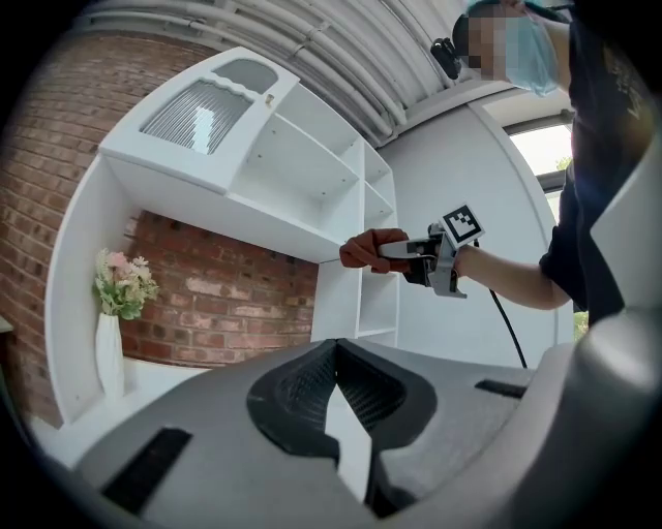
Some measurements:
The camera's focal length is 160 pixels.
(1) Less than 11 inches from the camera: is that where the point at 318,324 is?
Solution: no
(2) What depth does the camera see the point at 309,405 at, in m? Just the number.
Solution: 0.071
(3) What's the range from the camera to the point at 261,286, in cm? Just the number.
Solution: 57.1
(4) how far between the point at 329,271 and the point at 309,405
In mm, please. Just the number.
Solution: 538
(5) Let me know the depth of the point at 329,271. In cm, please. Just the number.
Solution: 60.7
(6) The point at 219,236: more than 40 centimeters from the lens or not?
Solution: yes
